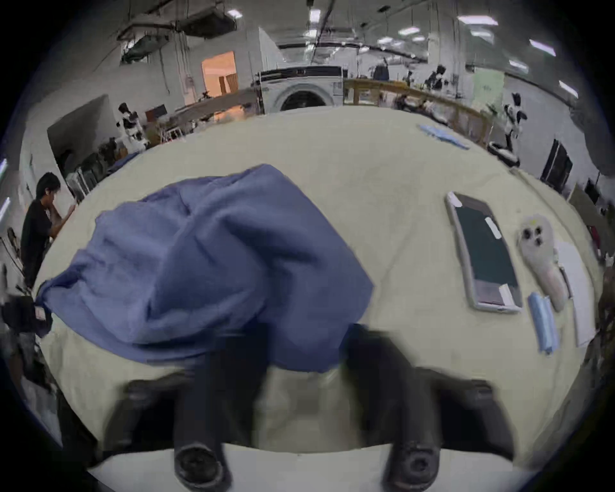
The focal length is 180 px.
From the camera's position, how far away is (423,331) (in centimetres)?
10.6

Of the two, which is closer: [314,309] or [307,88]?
[314,309]

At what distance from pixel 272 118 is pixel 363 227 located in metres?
0.654

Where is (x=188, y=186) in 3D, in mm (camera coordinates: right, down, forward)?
(-189, -95, 240)

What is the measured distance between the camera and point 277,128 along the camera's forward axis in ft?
1.464

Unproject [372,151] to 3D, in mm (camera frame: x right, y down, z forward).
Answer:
(121, -175, 295)

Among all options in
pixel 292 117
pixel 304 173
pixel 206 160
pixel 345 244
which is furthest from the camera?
pixel 292 117

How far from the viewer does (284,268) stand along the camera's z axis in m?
0.108

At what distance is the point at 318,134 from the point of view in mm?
375

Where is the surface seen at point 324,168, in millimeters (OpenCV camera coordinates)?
(26, -116, 256)

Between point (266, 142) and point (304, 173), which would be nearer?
point (304, 173)

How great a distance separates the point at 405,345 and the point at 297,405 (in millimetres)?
83

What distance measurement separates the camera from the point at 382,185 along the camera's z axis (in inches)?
8.66

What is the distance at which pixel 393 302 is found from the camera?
0.407 feet

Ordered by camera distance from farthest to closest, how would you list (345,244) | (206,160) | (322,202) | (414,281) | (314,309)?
(206,160) > (322,202) > (345,244) > (414,281) > (314,309)

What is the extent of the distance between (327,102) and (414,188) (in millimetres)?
1313

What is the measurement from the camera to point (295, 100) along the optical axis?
1.074 meters

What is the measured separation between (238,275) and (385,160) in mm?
288

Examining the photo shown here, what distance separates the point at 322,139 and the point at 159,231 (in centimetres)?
34.9

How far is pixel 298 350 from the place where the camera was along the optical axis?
0.111m

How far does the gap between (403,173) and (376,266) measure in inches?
7.18

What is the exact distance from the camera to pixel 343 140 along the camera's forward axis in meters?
0.338

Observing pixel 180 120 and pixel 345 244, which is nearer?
pixel 345 244
